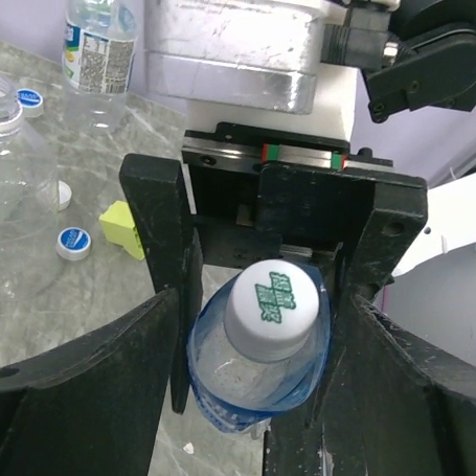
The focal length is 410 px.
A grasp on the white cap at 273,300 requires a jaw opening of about 28 millimetres.
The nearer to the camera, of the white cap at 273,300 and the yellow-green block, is the white cap.
